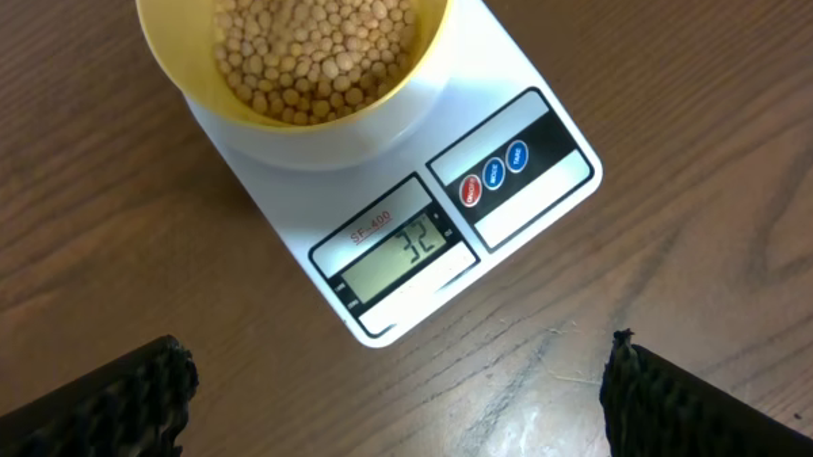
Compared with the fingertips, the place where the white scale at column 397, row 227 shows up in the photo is higher.
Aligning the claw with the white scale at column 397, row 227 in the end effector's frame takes 0.002 m to the left and 0.030 m down.
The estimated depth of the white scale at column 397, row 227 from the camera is 0.219 m.
